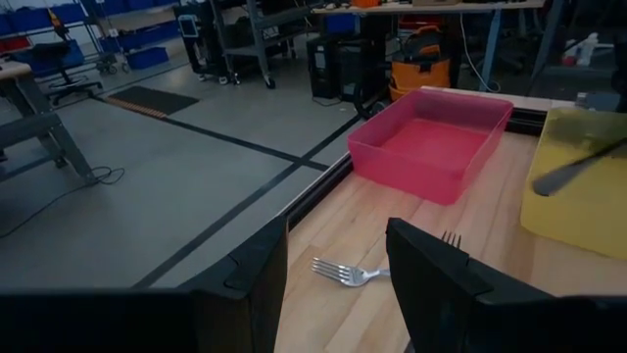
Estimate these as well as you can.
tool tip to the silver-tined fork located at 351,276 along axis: 20.9 centimetres
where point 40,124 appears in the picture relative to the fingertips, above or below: above
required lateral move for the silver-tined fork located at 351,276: right
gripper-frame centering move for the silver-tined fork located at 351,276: 3.0 centimetres right and 17.4 centimetres down
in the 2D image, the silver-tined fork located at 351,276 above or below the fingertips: below
